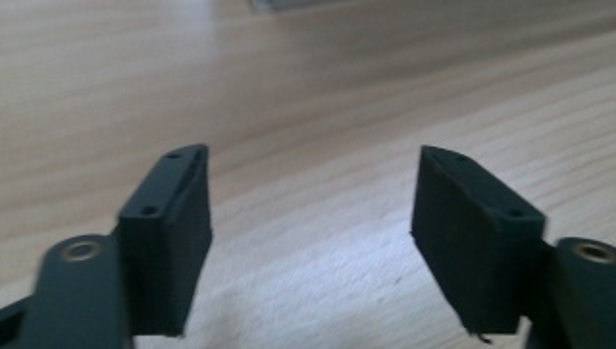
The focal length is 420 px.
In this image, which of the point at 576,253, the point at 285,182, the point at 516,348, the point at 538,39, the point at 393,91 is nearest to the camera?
the point at 576,253

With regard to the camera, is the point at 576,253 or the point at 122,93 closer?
the point at 576,253

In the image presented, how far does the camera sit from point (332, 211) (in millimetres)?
158

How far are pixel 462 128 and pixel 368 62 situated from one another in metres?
0.054

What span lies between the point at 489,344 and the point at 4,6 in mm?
266

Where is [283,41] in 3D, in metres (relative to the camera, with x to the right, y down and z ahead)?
(-0.012, -0.066, 0.208)

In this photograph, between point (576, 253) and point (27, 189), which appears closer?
point (576, 253)

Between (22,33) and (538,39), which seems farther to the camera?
(538,39)

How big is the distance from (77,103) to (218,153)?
0.223ft

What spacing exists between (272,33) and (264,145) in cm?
7.1

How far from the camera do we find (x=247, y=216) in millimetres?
154

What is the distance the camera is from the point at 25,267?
13.6cm

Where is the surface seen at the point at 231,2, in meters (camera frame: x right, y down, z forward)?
(-0.041, -0.091, 0.223)

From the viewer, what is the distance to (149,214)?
7.4 cm

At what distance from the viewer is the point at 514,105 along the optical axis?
19.7 cm

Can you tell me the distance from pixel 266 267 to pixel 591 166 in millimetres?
143

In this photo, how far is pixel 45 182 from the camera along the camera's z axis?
0.154 metres

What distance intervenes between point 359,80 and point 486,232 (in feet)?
0.436

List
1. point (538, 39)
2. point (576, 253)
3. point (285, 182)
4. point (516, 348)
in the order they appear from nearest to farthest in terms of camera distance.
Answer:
point (576, 253), point (516, 348), point (285, 182), point (538, 39)

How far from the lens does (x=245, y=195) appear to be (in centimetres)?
15.8

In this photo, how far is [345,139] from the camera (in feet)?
0.582

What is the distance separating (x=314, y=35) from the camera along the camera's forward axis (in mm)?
213

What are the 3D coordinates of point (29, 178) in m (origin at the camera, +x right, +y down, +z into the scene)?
(-0.107, 0.001, 0.154)
